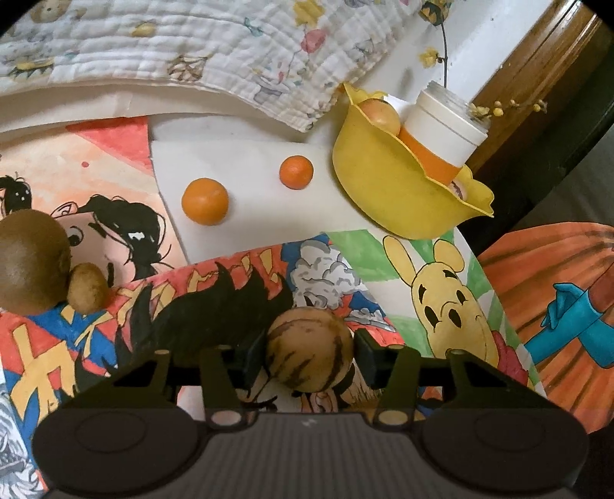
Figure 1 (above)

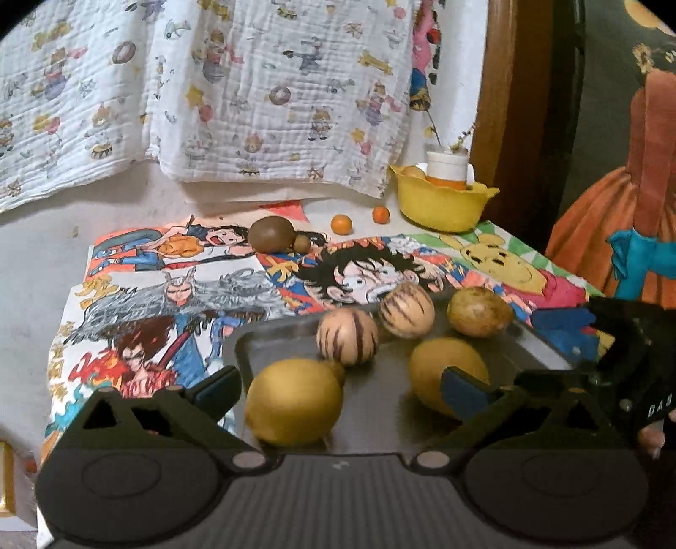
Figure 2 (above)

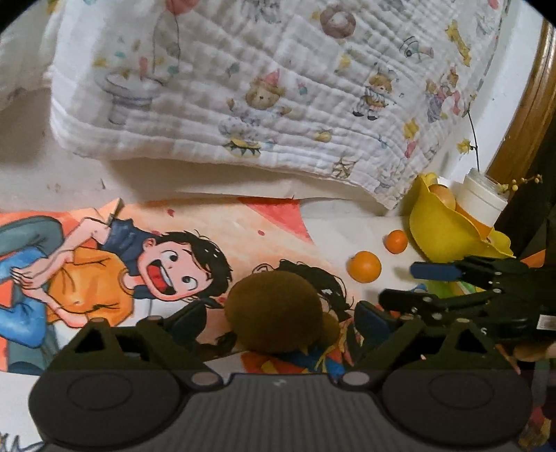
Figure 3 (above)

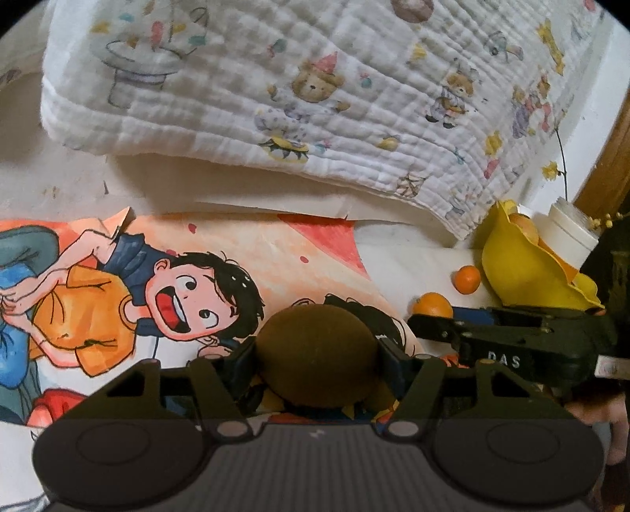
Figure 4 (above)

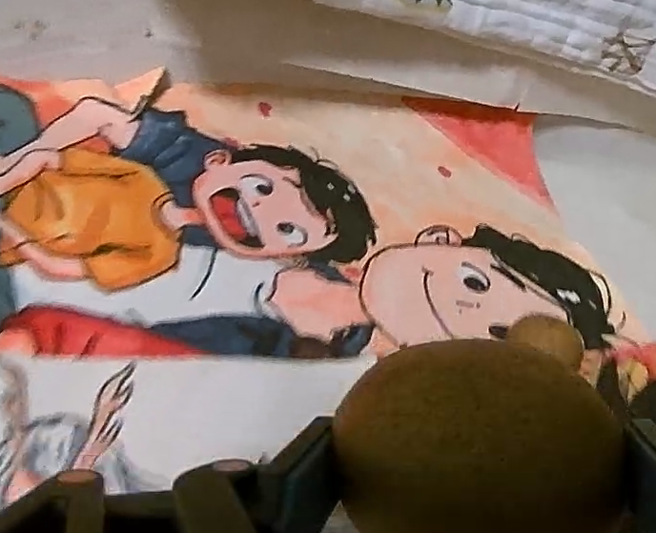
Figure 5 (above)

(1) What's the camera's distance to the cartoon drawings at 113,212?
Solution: 27.3 cm
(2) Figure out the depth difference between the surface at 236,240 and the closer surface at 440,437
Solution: 15.2 cm
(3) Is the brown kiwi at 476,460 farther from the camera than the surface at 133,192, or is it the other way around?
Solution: the surface at 133,192
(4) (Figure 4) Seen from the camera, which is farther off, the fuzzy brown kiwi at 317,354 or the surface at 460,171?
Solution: the surface at 460,171
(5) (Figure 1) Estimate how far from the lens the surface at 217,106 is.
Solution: 23.3 cm
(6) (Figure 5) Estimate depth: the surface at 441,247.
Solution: 31.5 cm
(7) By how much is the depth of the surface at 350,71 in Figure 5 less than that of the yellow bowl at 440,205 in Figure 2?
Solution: 21.4 cm
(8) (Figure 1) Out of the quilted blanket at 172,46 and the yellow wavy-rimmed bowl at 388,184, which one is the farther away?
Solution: the yellow wavy-rimmed bowl
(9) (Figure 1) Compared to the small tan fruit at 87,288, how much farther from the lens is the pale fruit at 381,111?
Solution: 14.0 cm
